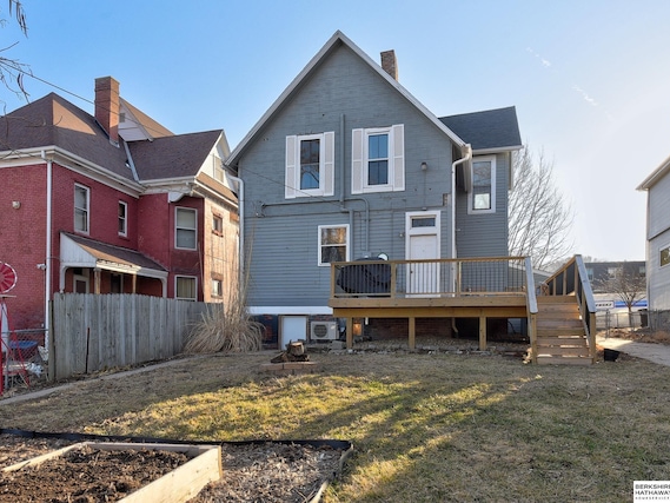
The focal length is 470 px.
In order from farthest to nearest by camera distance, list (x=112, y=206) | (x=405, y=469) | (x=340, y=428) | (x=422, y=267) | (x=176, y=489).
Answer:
(x=112, y=206), (x=422, y=267), (x=340, y=428), (x=405, y=469), (x=176, y=489)

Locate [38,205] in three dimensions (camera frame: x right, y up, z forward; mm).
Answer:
(-8031, 1245, 12825)

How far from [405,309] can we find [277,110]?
684cm

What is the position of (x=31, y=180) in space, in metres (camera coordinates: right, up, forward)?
(-8.29, 1.93, 12.93)

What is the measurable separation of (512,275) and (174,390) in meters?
9.69

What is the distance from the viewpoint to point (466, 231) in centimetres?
1427

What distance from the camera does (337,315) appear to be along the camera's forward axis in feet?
34.6

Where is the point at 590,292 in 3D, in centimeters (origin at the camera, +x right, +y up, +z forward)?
(452, -73, 823)

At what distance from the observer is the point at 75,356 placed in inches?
326

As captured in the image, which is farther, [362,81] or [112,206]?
[112,206]

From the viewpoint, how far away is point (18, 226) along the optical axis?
13.0m

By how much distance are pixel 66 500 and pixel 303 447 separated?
1797mm

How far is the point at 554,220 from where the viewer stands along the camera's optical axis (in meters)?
26.4

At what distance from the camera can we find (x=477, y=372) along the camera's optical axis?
683 centimetres

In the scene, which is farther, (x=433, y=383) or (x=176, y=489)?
(x=433, y=383)

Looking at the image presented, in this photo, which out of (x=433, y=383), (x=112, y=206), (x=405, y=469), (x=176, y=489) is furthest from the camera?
(x=112, y=206)

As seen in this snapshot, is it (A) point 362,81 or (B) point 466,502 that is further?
(A) point 362,81

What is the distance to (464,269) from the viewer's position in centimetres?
1241

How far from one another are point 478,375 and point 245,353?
5268 mm

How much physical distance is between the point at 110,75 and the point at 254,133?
733cm

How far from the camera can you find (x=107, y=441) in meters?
3.94

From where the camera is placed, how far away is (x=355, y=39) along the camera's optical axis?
12798 mm

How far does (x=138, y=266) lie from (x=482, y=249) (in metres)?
10.5
